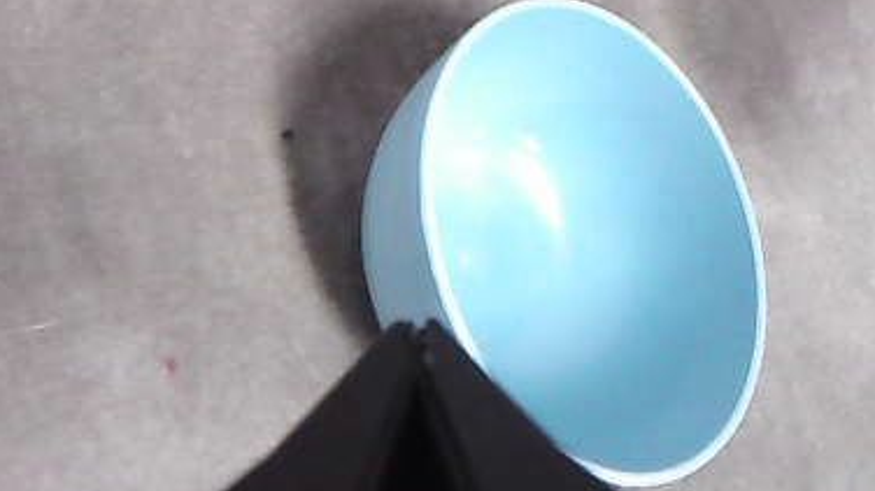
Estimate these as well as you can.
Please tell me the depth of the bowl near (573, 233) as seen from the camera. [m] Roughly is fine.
0.32 m

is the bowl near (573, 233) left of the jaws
Nope

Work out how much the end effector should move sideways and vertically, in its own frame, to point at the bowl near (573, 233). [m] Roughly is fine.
0.05 m to the right and 0.07 m down

